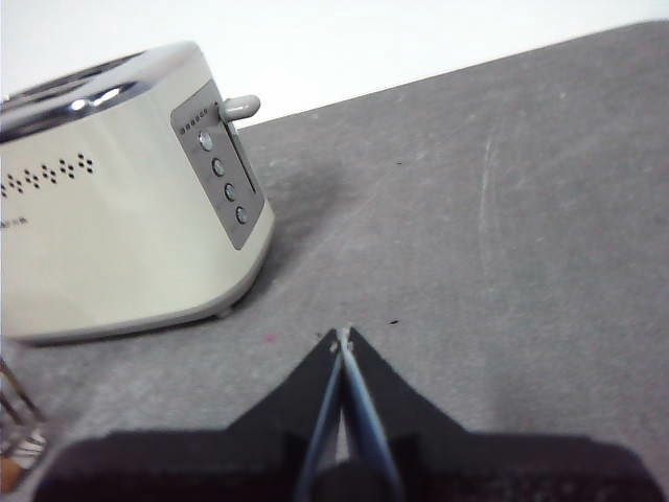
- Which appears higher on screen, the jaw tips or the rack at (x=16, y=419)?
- The jaw tips are higher in the image.
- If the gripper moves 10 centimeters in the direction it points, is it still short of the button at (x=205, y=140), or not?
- Yes
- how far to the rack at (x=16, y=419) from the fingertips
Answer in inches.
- 13.1 inches in a straight line.
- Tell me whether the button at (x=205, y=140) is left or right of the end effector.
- Left, as far as I can tell.
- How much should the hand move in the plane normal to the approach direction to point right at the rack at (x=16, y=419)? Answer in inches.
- Shift 9.3 inches left and 6.5 inches down.
